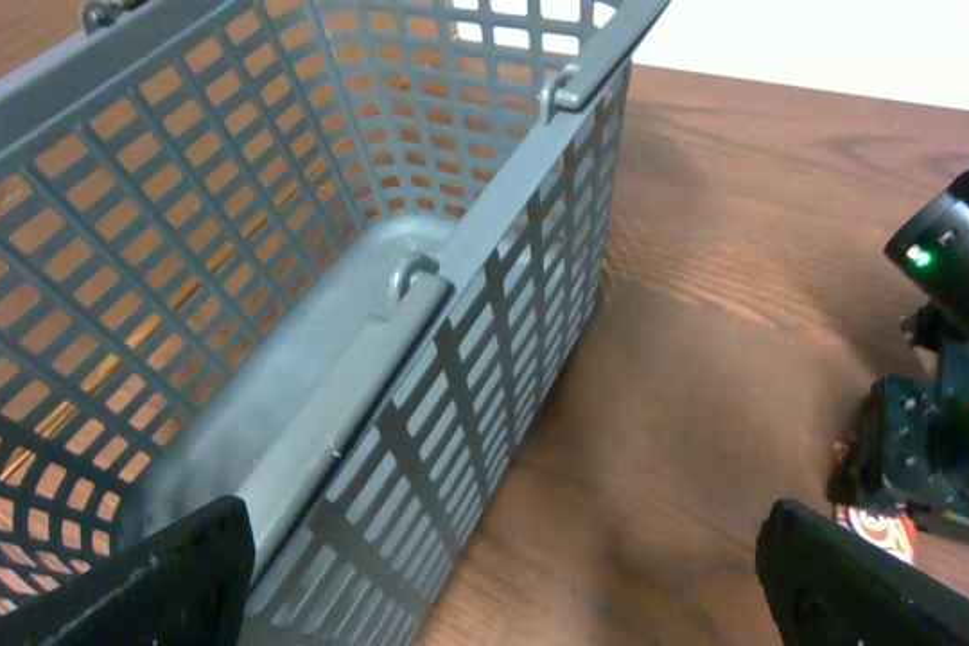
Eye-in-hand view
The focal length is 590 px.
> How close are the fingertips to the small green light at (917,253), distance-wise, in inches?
9.4 in
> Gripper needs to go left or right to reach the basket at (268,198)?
left
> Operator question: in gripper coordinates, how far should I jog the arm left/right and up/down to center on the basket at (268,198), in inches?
6.8 in left / 1.4 in down
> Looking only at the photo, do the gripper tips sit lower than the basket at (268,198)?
yes
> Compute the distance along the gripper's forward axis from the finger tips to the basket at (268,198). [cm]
35.8 cm
